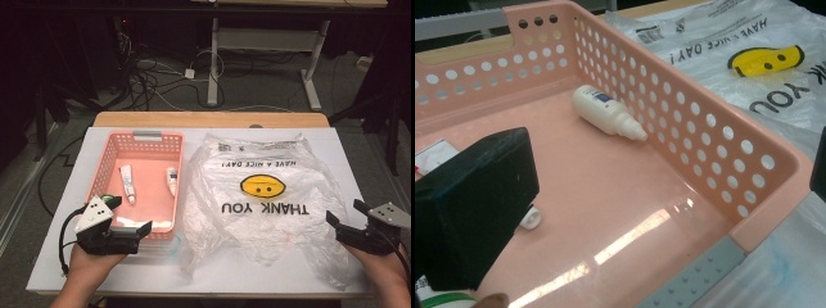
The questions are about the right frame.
Comparing the small white bottle seen at (607, 112) with the pink basket seen at (722, 145), the nearer to the camera is the pink basket.
For the small white bottle seen at (607, 112), the width is 2.9cm.
